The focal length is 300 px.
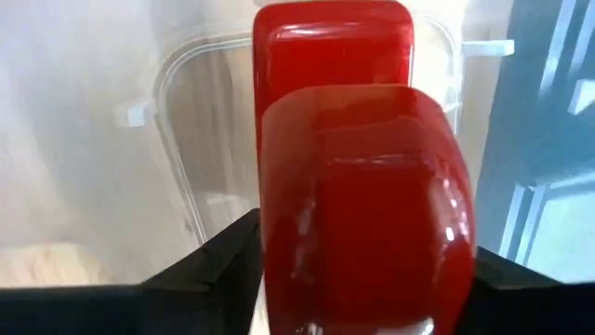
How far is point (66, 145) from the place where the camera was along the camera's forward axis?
10.1 cm

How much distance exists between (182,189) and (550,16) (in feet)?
0.547

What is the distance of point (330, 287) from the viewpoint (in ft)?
0.207

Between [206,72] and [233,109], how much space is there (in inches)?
0.61

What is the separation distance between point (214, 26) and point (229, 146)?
42 mm

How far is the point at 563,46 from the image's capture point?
0.132 m

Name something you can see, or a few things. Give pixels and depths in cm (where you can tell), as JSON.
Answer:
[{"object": "red stapler", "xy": [358, 186], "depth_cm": 5.8}, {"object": "clear bin", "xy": [177, 121]}]

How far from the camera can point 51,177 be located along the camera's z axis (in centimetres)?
10.4

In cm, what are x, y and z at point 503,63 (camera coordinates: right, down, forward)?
(8.7, -4.6, 13.1)

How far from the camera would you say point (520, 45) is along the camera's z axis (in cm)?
12.9

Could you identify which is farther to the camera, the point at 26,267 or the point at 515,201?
the point at 515,201

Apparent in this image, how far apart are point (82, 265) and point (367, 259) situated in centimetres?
11.8

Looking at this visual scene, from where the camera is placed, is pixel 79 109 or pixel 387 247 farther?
pixel 79 109

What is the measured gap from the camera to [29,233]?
0.358 ft

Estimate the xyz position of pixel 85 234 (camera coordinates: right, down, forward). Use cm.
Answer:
(-8.3, 2.5, 11.5)

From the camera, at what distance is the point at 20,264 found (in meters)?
0.113

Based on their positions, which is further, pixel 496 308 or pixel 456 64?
pixel 456 64

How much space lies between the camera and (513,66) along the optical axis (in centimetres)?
13.2
